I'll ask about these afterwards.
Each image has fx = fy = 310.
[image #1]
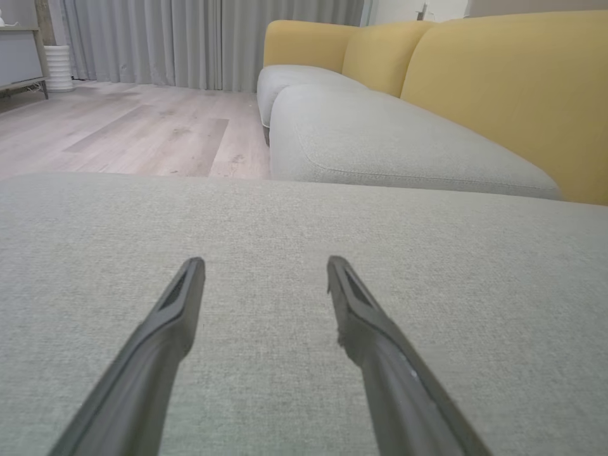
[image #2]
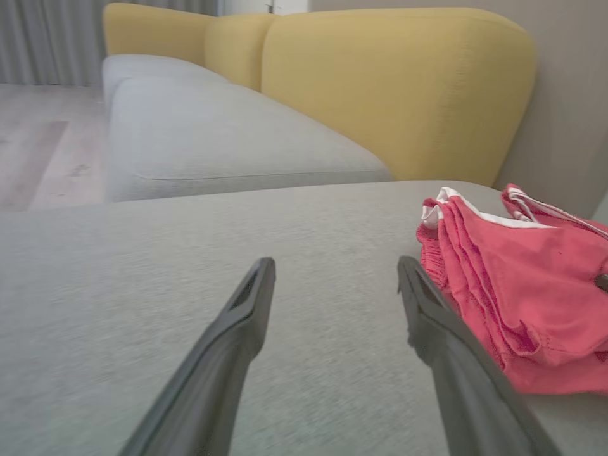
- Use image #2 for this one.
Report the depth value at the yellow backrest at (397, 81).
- Somewhere near 0.73 m.
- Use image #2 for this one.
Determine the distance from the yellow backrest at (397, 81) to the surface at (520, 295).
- It's about 0.68 m.
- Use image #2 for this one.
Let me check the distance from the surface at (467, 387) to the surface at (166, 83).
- Close to 1.29 m.
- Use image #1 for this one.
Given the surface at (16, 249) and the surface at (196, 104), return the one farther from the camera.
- It would be the surface at (196, 104).
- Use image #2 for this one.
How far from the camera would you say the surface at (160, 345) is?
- I'd say 0.17 m.
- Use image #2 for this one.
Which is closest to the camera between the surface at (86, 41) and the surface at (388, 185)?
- The surface at (388, 185) is closest.
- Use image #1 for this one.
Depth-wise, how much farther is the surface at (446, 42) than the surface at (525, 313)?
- by 1.03 m
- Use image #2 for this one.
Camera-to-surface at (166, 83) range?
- I'd estimate 1.12 m.
